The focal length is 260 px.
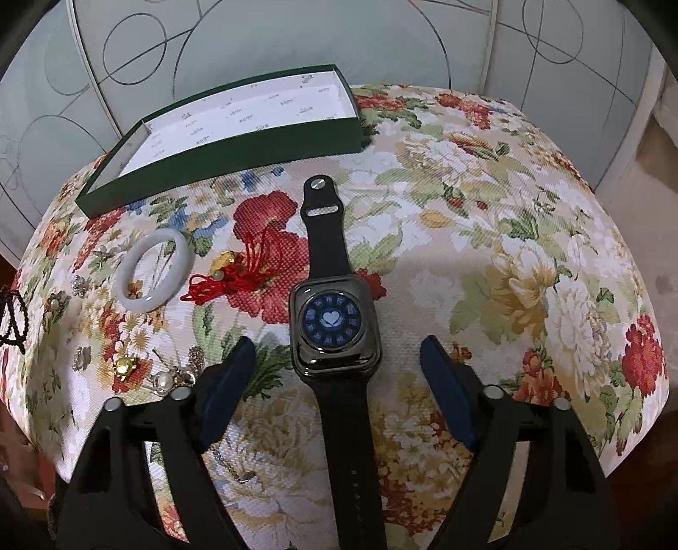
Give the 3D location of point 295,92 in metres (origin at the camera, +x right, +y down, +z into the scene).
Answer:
(-0.060, -0.253, 0.298)

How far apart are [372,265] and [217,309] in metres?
0.092

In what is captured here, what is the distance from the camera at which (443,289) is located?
0.445ft

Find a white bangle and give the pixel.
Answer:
(152,271)

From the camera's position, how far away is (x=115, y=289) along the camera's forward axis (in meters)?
0.149

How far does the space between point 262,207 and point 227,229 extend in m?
0.029

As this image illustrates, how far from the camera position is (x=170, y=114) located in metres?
0.291

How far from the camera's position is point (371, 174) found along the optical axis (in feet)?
0.617

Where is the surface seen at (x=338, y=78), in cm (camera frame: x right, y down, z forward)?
(0.0, -24.6, 26.3)

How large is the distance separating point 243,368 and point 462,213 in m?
0.164

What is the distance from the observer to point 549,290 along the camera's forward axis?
13.0 cm

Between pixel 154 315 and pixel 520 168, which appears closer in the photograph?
pixel 154 315

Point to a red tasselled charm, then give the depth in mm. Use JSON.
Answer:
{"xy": [237, 275], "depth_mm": 137}

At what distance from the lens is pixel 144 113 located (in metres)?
0.318

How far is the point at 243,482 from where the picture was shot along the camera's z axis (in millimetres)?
87

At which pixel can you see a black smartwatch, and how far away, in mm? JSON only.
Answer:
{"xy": [334, 322], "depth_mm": 110}

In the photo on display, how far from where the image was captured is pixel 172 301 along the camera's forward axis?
14.1cm

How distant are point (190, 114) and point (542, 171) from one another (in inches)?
18.90

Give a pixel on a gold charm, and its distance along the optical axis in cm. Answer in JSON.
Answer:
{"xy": [126, 365], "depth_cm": 11.3}

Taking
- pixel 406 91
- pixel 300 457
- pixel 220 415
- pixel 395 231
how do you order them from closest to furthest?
pixel 220 415, pixel 300 457, pixel 395 231, pixel 406 91

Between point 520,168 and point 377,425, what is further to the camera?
point 520,168
